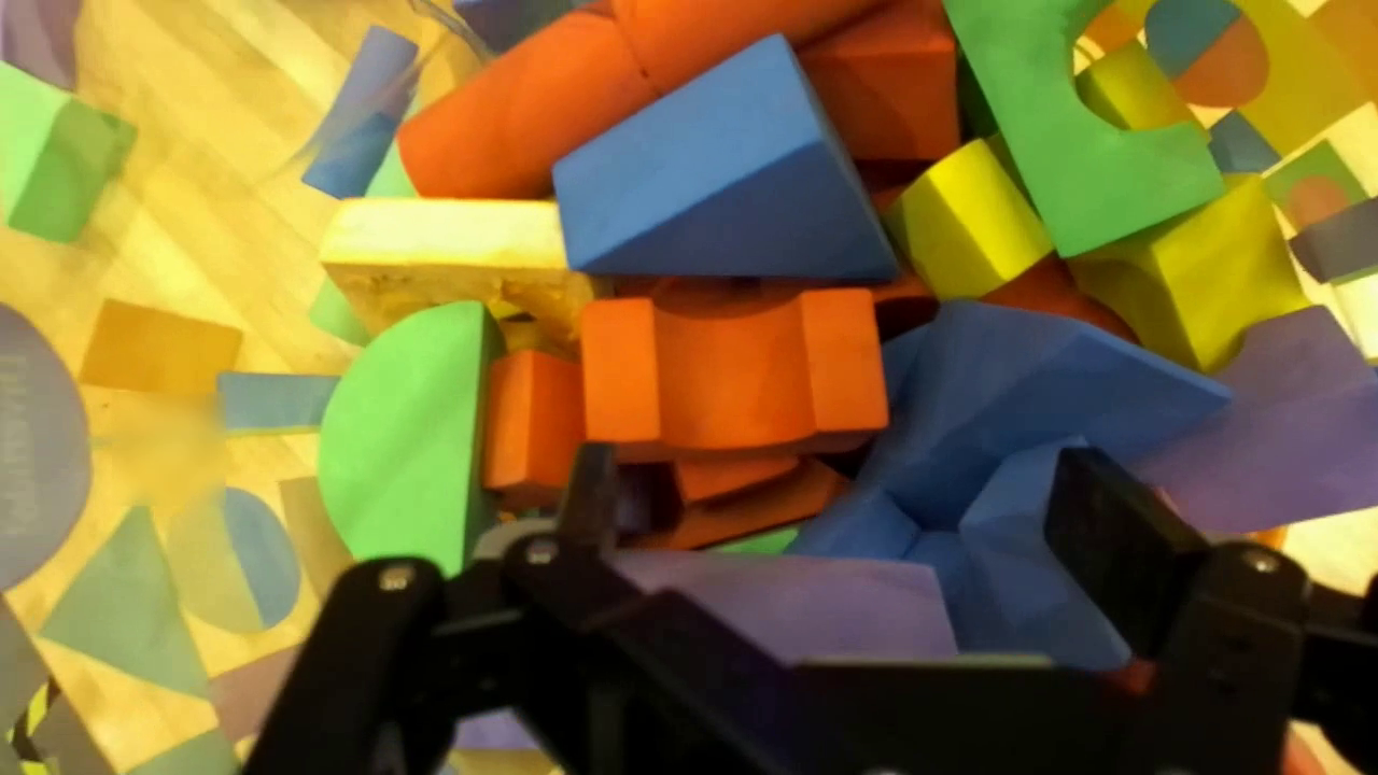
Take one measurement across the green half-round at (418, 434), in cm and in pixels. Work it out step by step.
Actual size ≈ 4.3 cm
Edges: (321, 425), (480, 440)
Size in pixels = √((480 − 321)² + (440 − 425)²) = 160 px
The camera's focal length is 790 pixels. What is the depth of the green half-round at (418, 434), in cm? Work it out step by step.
Distance from the camera = focal length × actual size ÷ size in pixels = 790 × 4.3 ÷ 160 = 21.2 cm
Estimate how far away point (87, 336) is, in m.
0.322
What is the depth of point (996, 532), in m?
0.169
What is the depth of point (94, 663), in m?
0.158
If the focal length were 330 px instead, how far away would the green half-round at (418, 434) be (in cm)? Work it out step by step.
Distance from the camera = focal length × actual size ÷ size in pixels = 330 × 4.3 ÷ 160 = 8.9 cm
